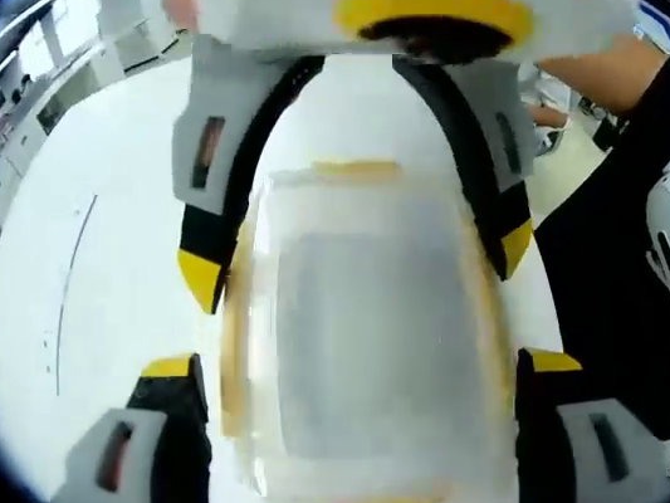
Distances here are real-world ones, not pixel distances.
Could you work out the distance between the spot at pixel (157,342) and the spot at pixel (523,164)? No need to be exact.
Best guess: 29 centimetres.

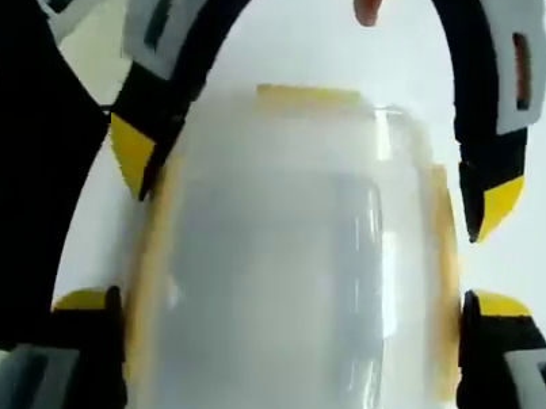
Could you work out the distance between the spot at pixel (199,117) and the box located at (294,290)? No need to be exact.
Best guess: 18 centimetres.

